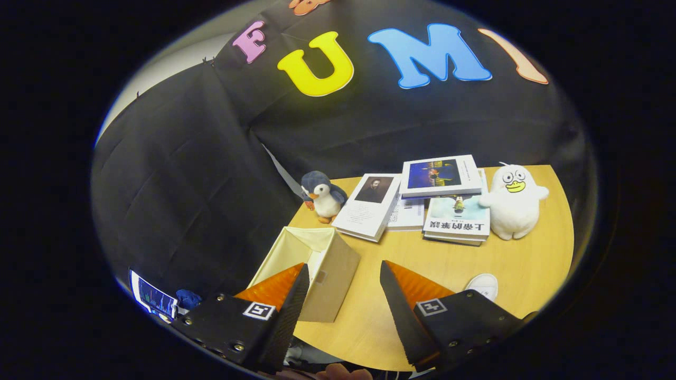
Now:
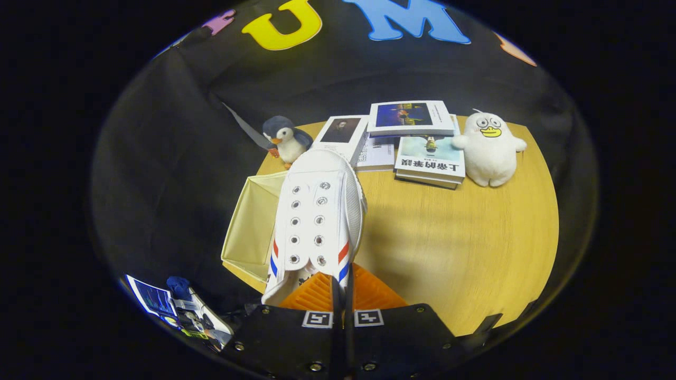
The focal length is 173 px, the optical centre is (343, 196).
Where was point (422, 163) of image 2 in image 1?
[449, 225]
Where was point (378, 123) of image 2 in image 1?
[410, 184]
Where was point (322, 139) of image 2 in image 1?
[356, 197]
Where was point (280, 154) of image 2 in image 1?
[315, 208]
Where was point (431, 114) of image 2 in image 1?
[460, 172]
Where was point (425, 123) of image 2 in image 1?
[454, 183]
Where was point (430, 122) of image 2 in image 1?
[459, 181]
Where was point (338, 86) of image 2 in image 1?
[372, 142]
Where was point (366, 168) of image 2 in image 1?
[396, 228]
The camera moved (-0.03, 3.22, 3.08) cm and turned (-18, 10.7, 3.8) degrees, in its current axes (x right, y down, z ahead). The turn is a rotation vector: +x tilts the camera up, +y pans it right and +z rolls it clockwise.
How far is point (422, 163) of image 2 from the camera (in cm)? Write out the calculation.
In image 1: (449, 225)
Lens distortion: too large to triangulate
Depth ≈ 37.3 cm
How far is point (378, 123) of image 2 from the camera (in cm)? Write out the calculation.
In image 1: (410, 184)
Lens distortion: too large to triangulate
Depth ≈ 45.2 cm
